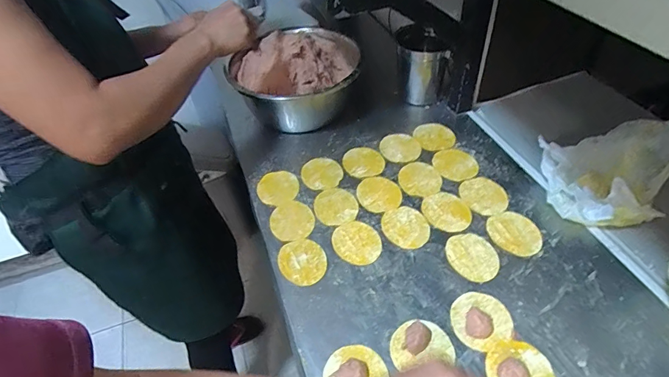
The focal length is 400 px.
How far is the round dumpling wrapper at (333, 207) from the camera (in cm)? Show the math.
Edges: (313, 207), (359, 207)
True span ≈ 8.1 cm
Apparent span = 359 - 313 = 46 px
Depth = focal length × true span / apparent span = 400 × 8.1 / 46 = 70.4 cm
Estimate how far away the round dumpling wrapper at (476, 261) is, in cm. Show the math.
Edges: (446, 258), (499, 258)
True span ≈ 8.1 cm
Apparent span = 499 - 446 = 53 px
Depth = focal length × true span / apparent span = 400 × 8.1 / 53 = 61.1 cm
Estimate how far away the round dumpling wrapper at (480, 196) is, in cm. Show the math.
Edges: (459, 196), (508, 196)
True span ≈ 8.5 cm
Apparent span = 508 - 459 = 49 px
Depth = focal length × true span / apparent span = 400 × 8.5 / 49 = 69.4 cm
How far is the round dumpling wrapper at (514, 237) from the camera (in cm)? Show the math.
Edges: (486, 220), (542, 247)
True span ≈ 9.8 cm
Apparent span = √((542 - 486)² + (247 - 220)²) = 62 px
Depth = focal length × true span / apparent span = 400 × 9.8 / 62 = 63.2 cm
